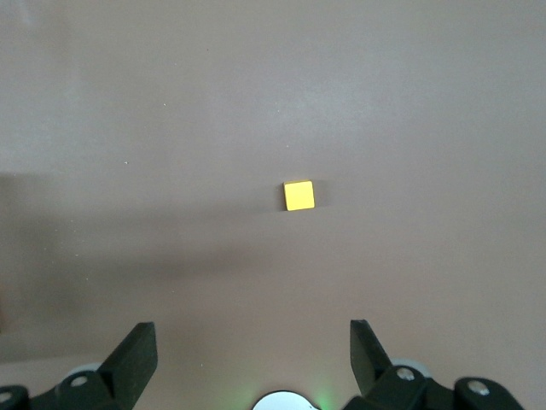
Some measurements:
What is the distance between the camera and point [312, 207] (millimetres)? 621
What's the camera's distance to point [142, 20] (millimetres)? 595
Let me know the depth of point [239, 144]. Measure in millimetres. 635
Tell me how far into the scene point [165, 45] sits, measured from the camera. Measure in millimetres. 603
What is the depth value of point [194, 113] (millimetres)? 624
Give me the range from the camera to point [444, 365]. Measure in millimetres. 720
